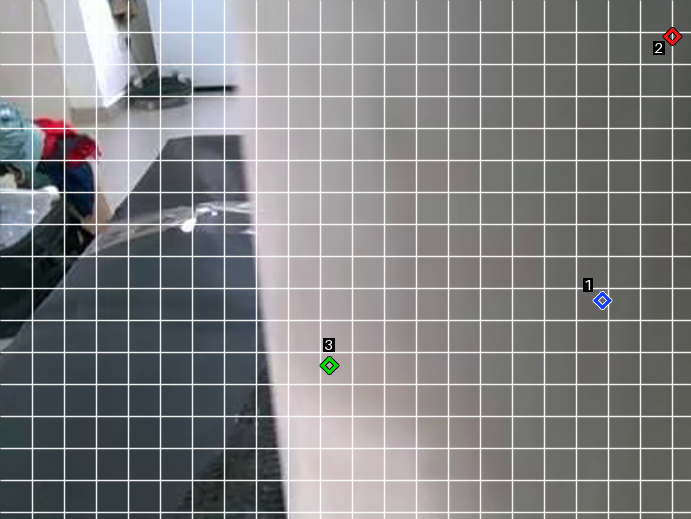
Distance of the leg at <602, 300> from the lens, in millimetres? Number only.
48
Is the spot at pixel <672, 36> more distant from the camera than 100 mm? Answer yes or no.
no
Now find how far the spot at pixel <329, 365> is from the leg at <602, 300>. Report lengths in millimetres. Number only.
22
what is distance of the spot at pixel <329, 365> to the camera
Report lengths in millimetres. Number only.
57
